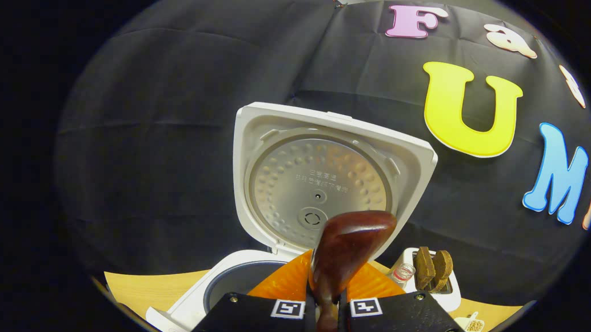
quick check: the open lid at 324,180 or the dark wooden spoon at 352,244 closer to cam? the dark wooden spoon
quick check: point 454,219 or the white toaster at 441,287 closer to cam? the white toaster at 441,287
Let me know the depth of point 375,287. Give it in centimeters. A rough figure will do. 8 centimeters
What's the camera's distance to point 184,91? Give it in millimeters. 695 millimeters
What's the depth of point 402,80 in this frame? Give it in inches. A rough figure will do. 21 inches
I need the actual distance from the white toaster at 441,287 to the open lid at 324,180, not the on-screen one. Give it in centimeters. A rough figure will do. 27 centimeters
